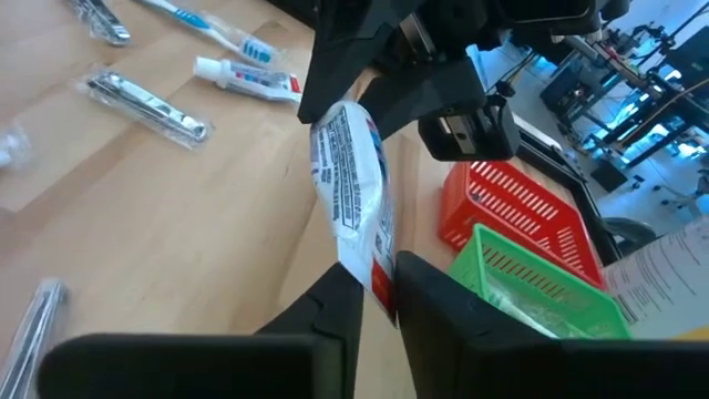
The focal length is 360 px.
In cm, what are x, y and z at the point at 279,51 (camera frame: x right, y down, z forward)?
(-8.2, -17.1, 40.7)

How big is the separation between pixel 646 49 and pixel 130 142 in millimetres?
5032

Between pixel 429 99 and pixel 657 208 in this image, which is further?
pixel 657 208

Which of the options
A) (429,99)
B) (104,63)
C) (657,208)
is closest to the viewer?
(429,99)

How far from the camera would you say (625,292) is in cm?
31.6

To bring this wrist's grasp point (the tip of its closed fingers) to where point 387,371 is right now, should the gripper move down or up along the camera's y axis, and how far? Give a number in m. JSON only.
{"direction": "down", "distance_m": 0.086}

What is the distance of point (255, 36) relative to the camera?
403 mm

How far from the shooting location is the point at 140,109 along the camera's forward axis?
0.250 m

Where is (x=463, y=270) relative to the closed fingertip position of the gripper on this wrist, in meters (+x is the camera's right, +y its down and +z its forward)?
(0.072, 0.032, 0.154)

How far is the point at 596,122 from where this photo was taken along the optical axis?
409.8cm

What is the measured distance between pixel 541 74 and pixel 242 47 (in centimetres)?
515.5

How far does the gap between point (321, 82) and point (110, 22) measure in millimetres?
256

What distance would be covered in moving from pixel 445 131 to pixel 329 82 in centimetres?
11.8

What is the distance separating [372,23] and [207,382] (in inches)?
5.51

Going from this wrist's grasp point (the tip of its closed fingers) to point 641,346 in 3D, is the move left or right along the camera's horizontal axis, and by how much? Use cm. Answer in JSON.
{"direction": "right", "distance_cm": 1.8}

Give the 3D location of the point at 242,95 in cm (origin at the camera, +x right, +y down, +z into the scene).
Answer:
(-9.9, -9.6, 32.3)

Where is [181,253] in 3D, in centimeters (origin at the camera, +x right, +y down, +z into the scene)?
(-9.8, 2.9, 20.6)

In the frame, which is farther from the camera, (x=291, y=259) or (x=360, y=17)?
(x=291, y=259)

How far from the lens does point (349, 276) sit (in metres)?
0.085

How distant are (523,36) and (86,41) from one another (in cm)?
30.6

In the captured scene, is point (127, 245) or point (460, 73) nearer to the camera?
point (460, 73)

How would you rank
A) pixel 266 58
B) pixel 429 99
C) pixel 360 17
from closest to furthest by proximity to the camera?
pixel 360 17 < pixel 429 99 < pixel 266 58

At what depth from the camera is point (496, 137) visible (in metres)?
0.199

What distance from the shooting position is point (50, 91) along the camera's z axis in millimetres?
230

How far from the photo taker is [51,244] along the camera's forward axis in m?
0.176

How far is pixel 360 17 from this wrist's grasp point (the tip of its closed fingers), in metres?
0.100

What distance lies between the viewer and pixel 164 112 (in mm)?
253
